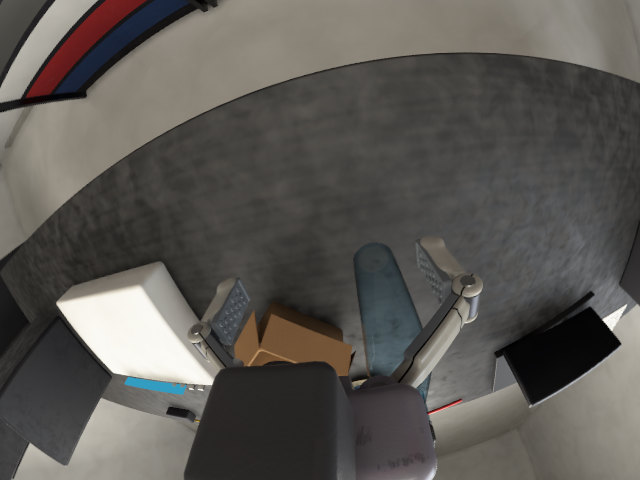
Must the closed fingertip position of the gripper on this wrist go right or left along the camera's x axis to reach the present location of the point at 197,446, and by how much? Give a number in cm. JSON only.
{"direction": "left", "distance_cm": 2.2}

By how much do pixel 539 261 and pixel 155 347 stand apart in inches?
33.84

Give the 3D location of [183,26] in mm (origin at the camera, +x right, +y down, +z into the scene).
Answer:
(-692, -1082, 823)

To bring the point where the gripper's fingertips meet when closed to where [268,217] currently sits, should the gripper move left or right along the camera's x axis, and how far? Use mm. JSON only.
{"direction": "left", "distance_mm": 83}

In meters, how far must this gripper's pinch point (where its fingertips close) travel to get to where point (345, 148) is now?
0.25

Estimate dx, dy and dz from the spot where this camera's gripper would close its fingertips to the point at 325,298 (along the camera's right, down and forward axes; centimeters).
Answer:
(0.7, 9.2, 32.8)

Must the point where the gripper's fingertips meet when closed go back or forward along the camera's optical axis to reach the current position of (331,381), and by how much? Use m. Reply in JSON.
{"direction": "back", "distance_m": 0.094}

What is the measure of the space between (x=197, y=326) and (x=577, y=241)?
0.73 meters

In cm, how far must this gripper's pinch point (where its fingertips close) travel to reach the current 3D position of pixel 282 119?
26.7

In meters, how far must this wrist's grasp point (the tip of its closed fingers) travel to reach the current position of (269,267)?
0.32

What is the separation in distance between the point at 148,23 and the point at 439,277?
1.50 m

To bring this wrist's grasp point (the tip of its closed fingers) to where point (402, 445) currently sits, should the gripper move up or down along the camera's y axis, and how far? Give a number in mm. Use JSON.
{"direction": "down", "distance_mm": 24}

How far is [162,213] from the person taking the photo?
38.7 cm

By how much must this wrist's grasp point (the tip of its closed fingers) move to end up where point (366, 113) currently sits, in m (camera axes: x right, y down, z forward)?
(0.060, -0.187, 0.182)

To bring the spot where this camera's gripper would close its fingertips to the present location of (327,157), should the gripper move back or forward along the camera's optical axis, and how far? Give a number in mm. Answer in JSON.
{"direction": "forward", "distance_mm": 213}

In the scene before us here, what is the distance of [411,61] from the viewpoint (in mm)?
271

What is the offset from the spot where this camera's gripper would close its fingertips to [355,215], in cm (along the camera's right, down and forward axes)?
(5.0, -5.3, 25.2)

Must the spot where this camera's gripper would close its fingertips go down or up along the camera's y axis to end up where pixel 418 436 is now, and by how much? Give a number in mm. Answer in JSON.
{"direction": "down", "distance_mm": 23}

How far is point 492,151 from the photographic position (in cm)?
31.9

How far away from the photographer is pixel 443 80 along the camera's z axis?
279 millimetres
